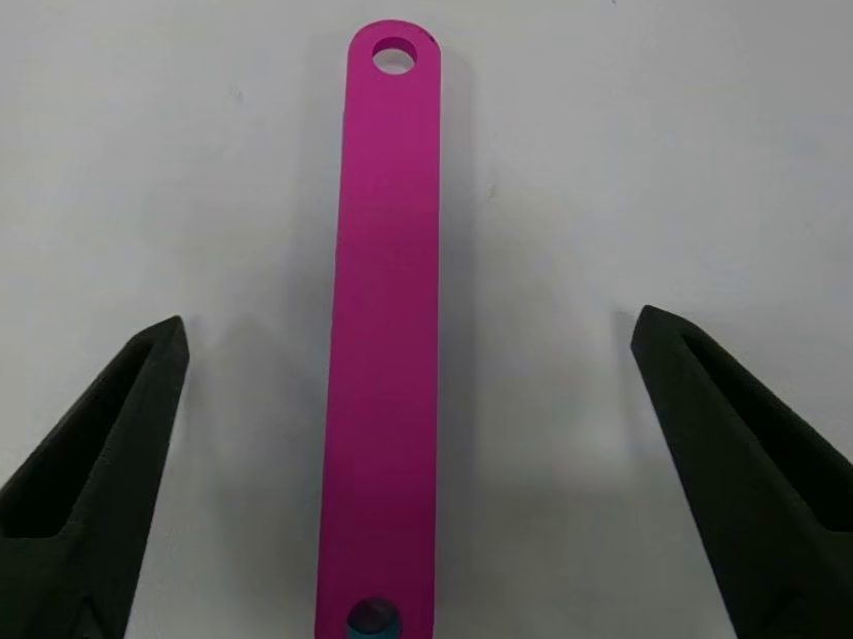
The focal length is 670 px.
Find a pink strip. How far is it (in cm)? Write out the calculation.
Location: (379, 463)
Edges: (331, 350), (436, 356)
Size in pixels = sqrt((436 - 331)^2 + (356 - 350)^2) = 105 px
True size ≈ 1.9 cm
Depth = focal length * true size / size in pixels = 670 * 1.9 / 105 = 12.1 cm
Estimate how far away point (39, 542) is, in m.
0.079
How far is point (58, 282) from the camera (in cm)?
13.9
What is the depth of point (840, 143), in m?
0.154
